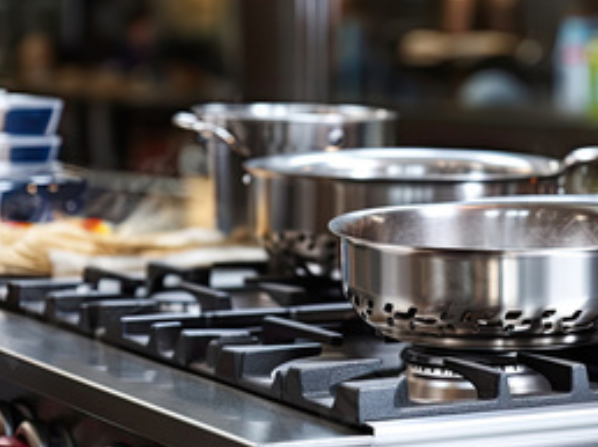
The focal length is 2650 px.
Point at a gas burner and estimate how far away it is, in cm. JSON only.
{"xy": [467, 376], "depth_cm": 192.6}
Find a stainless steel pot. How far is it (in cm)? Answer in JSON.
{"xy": [534, 267], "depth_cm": 191.4}
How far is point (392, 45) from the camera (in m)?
5.708
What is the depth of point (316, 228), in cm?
232.3
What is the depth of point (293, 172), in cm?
232.7
